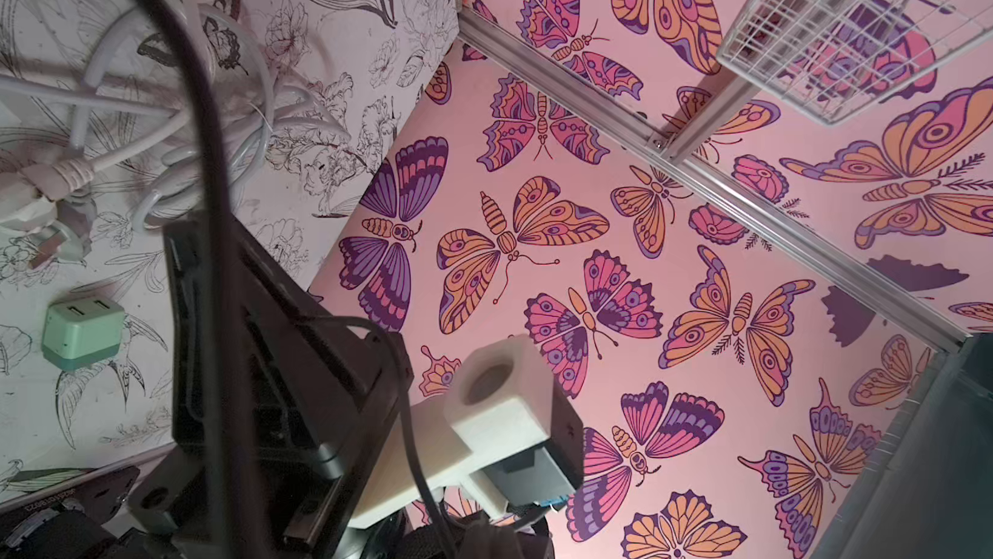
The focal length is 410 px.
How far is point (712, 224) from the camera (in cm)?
68.3
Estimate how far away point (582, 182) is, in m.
0.690
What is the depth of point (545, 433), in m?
0.126
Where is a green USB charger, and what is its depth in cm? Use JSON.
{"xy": [85, 322], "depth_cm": 31.2}
